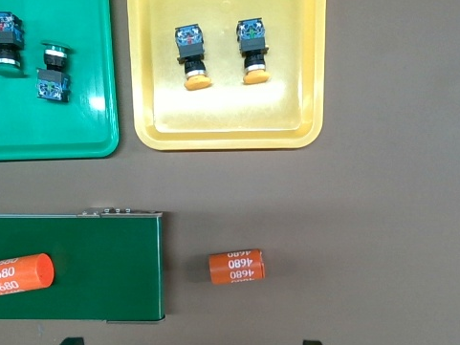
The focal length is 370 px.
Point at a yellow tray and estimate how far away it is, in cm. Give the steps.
Location: (277, 113)
Endpoints: (132, 66), (323, 66)
Apparent span = 323 − 132 = 191 px
Physical span ≈ 26.7 cm
Distance = focal length × physical span ÷ apparent span = 370 × 26.7 ÷ 191 = 51.7 cm
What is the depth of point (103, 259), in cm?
51.3
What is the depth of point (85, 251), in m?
0.511
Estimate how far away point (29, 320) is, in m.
0.601
